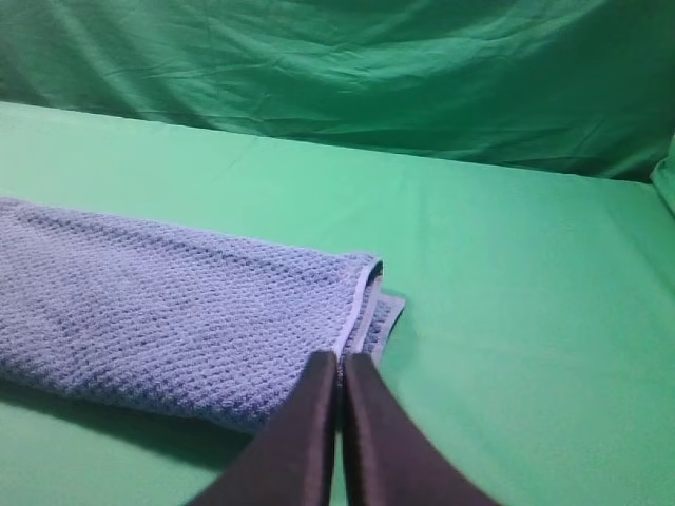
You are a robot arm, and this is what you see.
Operator: Please tell me the depth of point 103,75 as seen from the camera. [cm] Number only.
Robot: 83.4
Operator: What's the additional depth of point 82,56 compared with point 627,102? [cm] Number only.
Robot: 22.2
Operator: From where this photo was taken, how far away is point 459,90? [cm] Number only.
Robot: 65.8
